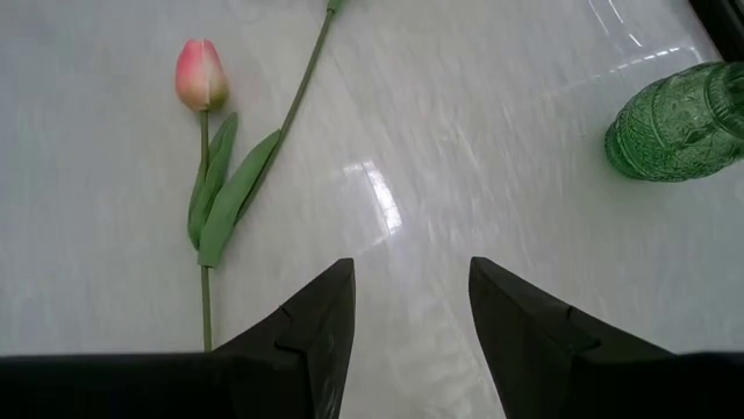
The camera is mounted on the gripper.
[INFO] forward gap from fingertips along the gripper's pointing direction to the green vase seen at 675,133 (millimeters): 142
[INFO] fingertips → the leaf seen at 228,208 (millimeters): 169
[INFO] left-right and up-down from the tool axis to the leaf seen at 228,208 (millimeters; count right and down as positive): (-105, 27)
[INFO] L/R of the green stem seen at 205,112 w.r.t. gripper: left
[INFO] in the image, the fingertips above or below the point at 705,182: below
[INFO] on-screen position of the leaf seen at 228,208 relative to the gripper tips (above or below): above
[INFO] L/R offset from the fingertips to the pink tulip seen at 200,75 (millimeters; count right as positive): -122
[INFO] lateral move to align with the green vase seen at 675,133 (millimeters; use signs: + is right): 178
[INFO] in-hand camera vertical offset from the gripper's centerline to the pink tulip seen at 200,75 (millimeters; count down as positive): -54
